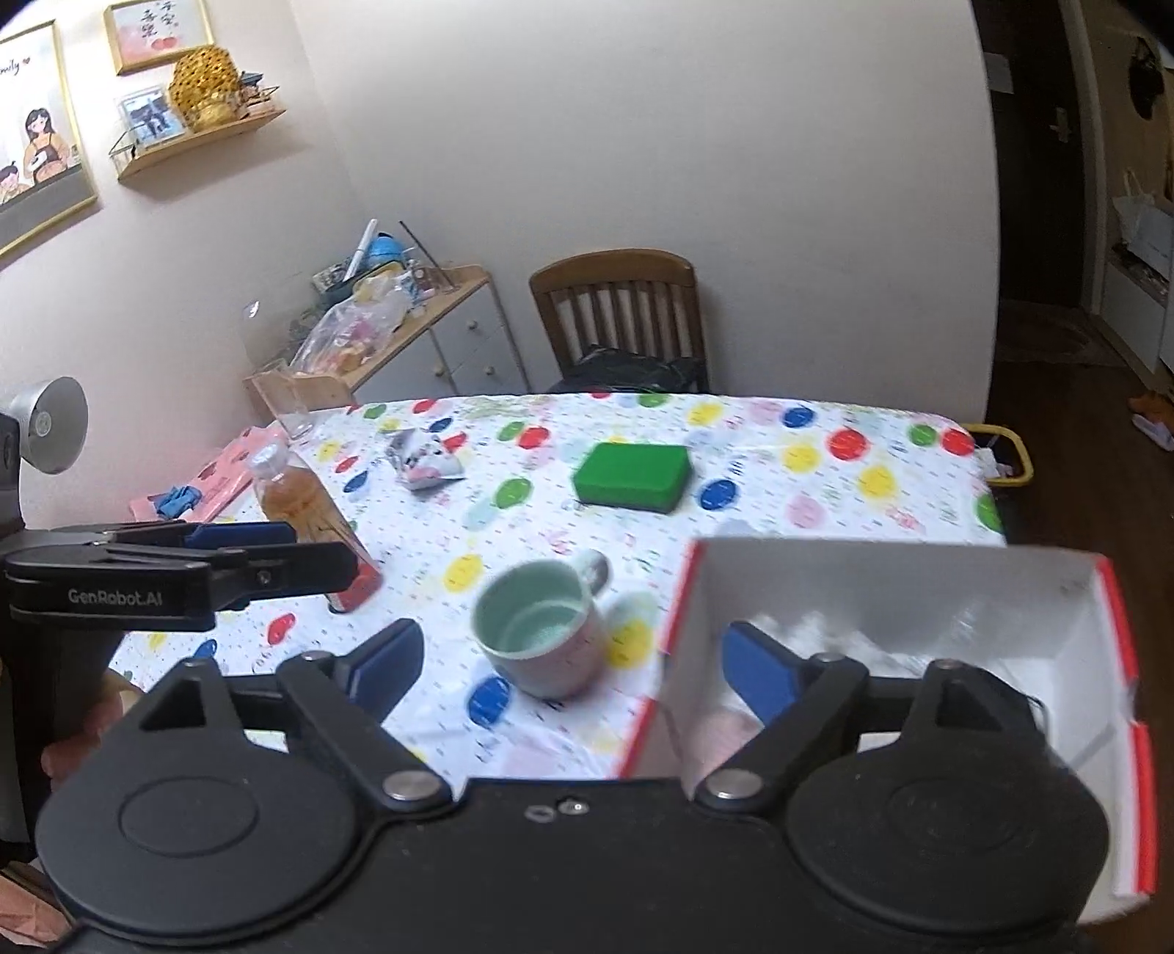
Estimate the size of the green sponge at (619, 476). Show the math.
Real span ~ 10.9 cm
Endpoints: (575, 474), (687, 480)
Span in the image = sqrt((687 - 575)**2 + (480 - 474)**2) = 112 px
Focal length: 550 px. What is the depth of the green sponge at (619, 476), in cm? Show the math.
Depth = focal length * real span / span in the image = 550 * 10.9 / 112 = 53.5 cm
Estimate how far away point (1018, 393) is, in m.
1.491
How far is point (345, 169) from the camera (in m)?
1.209
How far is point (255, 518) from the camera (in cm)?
71.4
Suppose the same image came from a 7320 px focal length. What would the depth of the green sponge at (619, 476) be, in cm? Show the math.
Depth = focal length * real span / span in the image = 7320 * 10.9 / 112 = 712.4 cm
